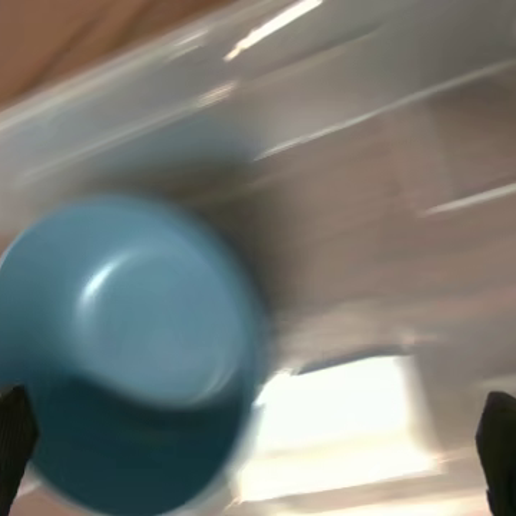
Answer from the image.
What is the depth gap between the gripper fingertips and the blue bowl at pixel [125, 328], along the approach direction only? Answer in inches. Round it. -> Approximately 8 in.
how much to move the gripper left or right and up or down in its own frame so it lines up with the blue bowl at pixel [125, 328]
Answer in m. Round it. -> It's 0.09 m left and 0.11 m down.
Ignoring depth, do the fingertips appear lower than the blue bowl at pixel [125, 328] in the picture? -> Yes.
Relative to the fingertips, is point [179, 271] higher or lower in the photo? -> In the photo, point [179, 271] appears higher than the fingertips.
